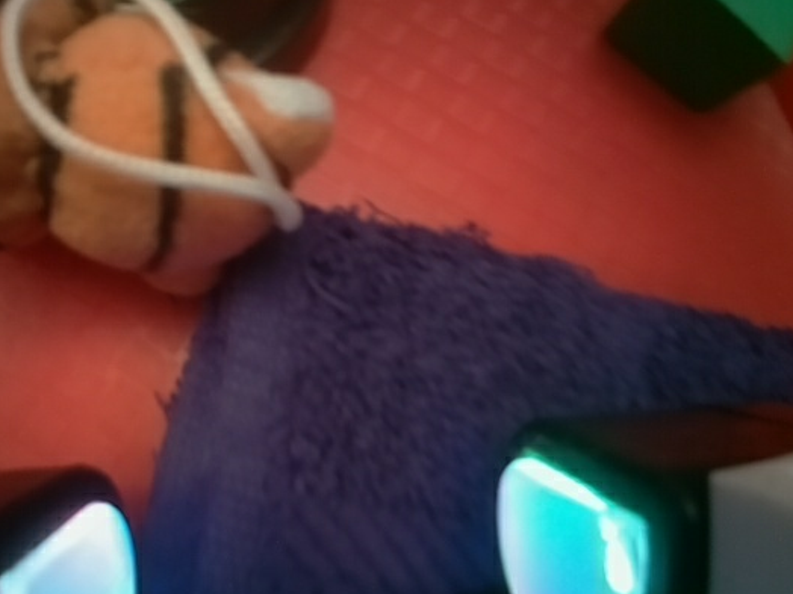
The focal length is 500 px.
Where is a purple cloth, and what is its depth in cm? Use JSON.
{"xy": [439, 387], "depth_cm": 7.2}
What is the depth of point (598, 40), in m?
0.109
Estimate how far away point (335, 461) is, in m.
0.067
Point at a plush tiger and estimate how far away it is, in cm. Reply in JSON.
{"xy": [114, 108], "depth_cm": 4.7}
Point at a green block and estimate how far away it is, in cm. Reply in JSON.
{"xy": [734, 11], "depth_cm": 8.0}
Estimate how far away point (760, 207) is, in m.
0.105
